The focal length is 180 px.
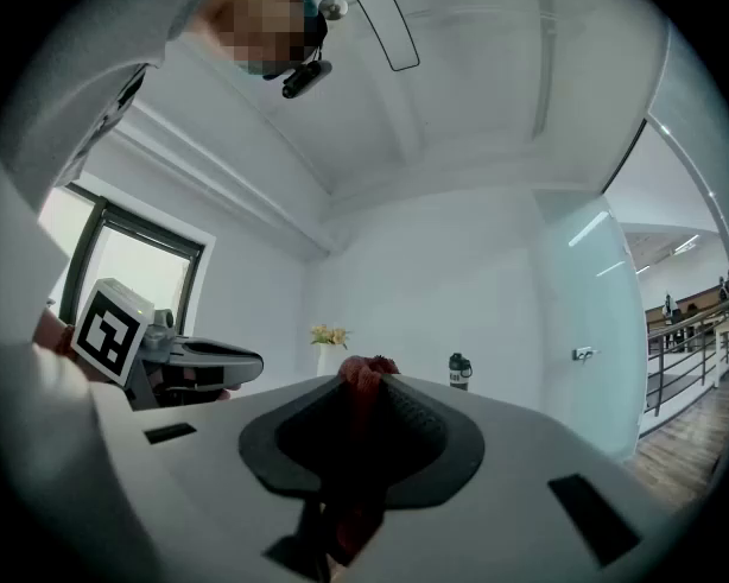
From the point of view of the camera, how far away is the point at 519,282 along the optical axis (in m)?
1.07

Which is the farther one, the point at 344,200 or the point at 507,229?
the point at 344,200

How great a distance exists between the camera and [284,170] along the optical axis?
1.63m

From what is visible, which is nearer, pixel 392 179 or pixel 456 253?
pixel 456 253

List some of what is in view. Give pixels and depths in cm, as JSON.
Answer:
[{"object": "bottle", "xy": [460, 368], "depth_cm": 62.5}, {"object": "cloth", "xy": [362, 393], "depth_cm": 9.6}]

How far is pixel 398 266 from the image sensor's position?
1.52m

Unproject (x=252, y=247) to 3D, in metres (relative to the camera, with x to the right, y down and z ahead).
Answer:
(-0.991, -0.386, 1.405)

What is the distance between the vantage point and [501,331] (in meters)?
1.07

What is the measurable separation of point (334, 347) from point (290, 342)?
1.09 m

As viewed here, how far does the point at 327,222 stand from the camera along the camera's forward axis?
6.870ft

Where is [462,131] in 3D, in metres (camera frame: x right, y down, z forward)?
(1.156, -1.870, 1.510)

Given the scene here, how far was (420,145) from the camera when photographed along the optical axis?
1739 mm

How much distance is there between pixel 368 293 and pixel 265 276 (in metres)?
0.97

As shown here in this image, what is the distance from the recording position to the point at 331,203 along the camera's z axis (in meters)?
2.20

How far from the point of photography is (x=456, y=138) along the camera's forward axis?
1622 mm

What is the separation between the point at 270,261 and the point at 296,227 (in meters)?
0.42

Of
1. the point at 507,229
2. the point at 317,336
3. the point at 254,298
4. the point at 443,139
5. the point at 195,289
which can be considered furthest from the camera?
the point at 443,139

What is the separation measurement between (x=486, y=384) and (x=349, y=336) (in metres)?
1.14
